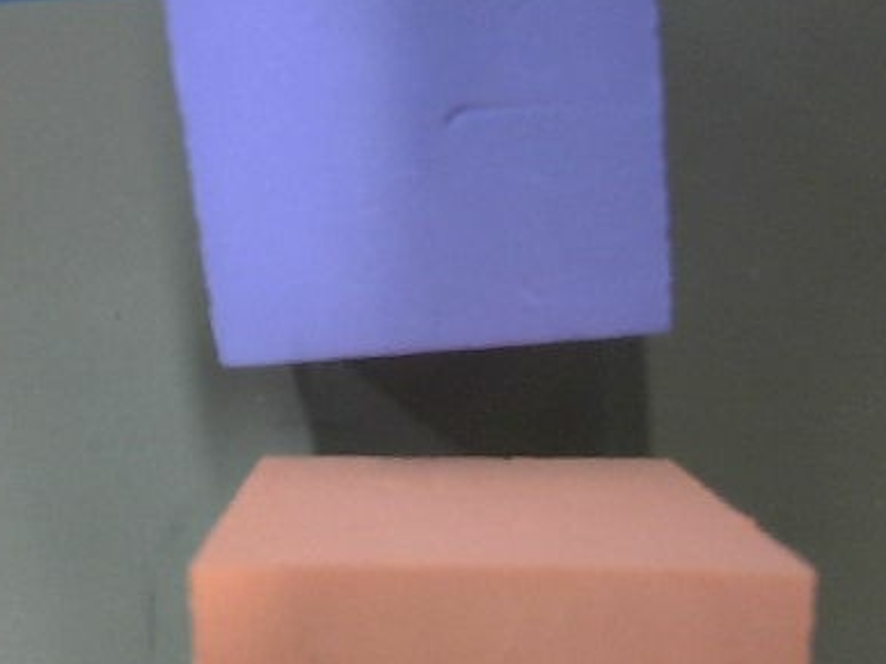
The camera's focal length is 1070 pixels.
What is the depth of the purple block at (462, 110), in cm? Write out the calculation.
Physical size ≈ 5.9 cm
Endpoints: (186, 129), (659, 97)
Apparent size = √((659 − 186)² + (129 − 97)²) = 474 px
Depth = focal length × physical size / apparent size = 1070 × 5.9 / 474 = 13.3 cm
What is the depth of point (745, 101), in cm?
19.0
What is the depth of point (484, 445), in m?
0.21
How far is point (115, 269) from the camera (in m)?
0.20
